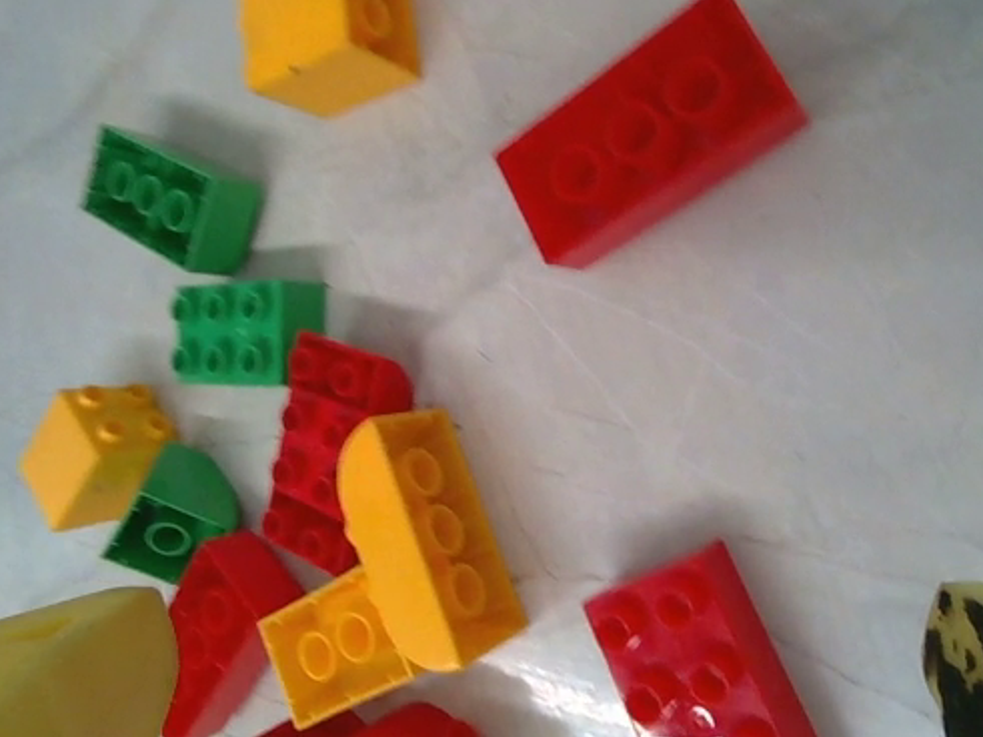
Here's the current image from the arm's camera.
Shifting the yellow brick @ column 417, row 527 which way, left or right in the camera view, would widen the horizontal gap between it and the green brick @ column 187, row 209?
A. right
B. left
A.
To help a person at the camera spot the yellow brick @ column 417, row 527, should I tell them it's right or left of the green brick @ column 187, row 209?
A. right
B. left
A.
